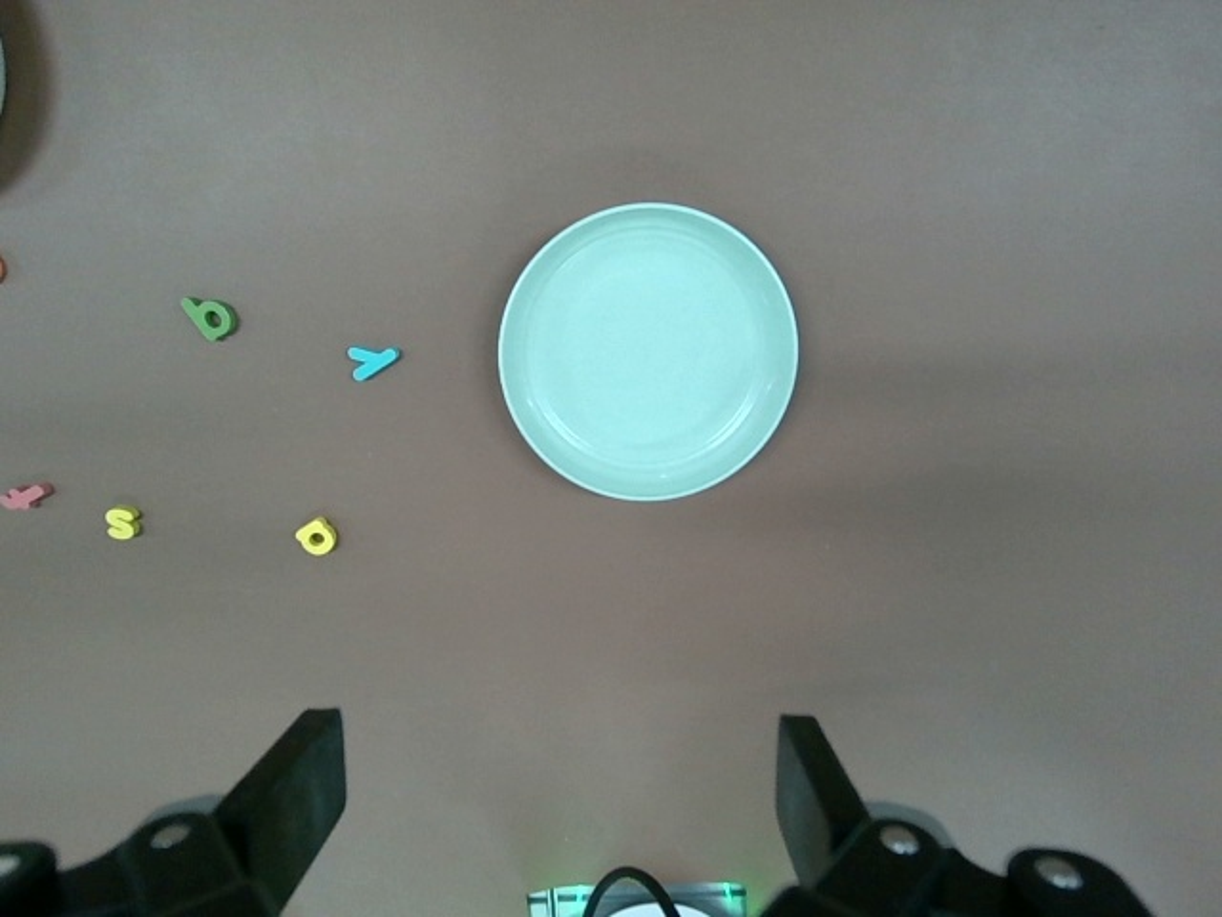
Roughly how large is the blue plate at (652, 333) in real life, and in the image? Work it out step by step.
Physical size ≈ 19.8 cm
Edge pixels: (499, 351), (797, 351)
Size in pixels = 797 - 499 = 298 px
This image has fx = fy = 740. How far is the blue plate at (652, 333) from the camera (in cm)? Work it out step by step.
Distance = focal length × physical size / size in pixels = 740 × 19.8 / 298 = 49.2 cm
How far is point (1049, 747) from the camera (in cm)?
61.3
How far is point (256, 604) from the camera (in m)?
0.57
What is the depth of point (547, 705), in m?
0.60
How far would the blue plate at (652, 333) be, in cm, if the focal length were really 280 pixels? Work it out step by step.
Distance = focal length × physical size / size in pixels = 280 × 19.8 / 298 = 18.6 cm
